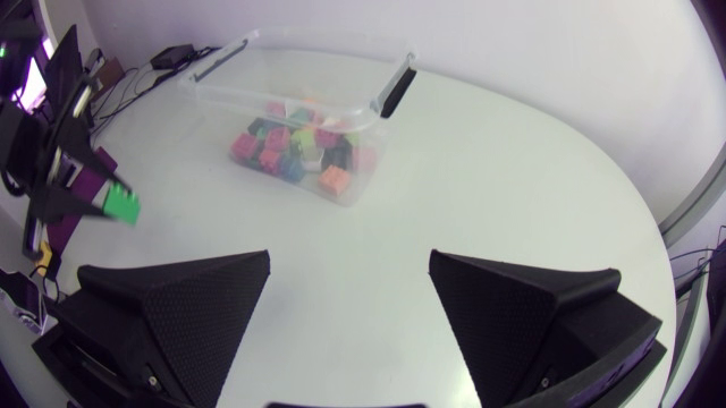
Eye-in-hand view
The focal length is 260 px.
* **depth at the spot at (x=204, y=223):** 14 in
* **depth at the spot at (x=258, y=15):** 25 in
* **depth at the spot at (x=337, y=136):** 9 in
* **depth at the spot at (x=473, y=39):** 18 in
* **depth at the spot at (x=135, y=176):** 17 in
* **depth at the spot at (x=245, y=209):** 14 in
